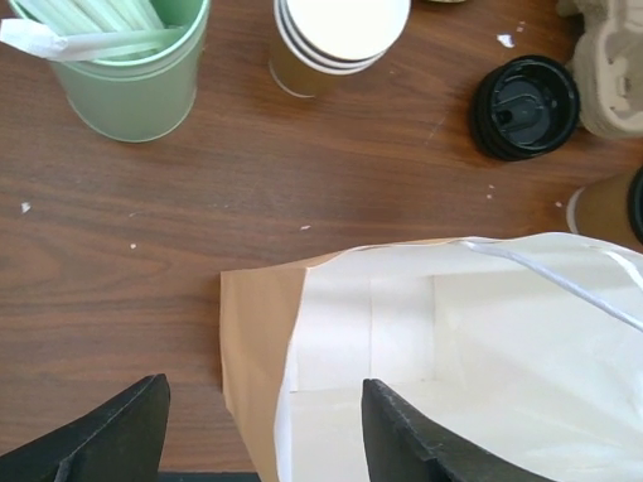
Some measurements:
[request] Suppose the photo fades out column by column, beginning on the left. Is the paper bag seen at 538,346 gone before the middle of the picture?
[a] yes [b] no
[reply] b
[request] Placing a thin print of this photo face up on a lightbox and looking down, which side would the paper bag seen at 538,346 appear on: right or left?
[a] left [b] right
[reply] b
